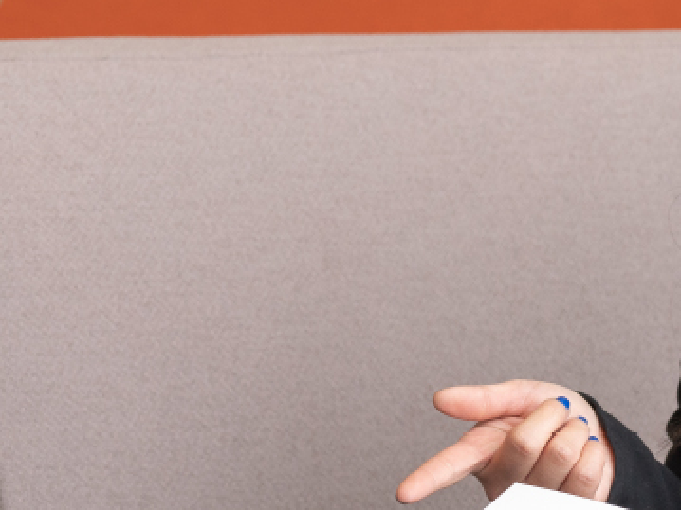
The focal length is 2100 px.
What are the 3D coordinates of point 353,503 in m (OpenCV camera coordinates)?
(0.01, 0.17, 1.49)

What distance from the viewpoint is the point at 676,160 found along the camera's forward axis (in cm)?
166

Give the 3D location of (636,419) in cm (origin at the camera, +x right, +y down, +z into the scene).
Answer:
(23, 13, 162)

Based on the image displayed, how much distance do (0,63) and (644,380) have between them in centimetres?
55

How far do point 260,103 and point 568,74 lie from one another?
261mm

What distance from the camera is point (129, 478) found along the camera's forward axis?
1.43 meters

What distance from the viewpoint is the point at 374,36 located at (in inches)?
62.4

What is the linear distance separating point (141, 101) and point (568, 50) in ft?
1.17

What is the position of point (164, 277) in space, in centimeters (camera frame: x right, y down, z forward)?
(-12, 2, 145)

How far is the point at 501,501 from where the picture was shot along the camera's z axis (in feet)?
3.59

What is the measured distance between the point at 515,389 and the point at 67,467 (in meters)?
0.34

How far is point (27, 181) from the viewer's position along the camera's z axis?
1.43 m

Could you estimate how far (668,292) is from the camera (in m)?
1.64

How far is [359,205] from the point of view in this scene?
1.51 m

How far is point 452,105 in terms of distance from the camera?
1.57 m

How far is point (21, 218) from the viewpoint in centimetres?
142
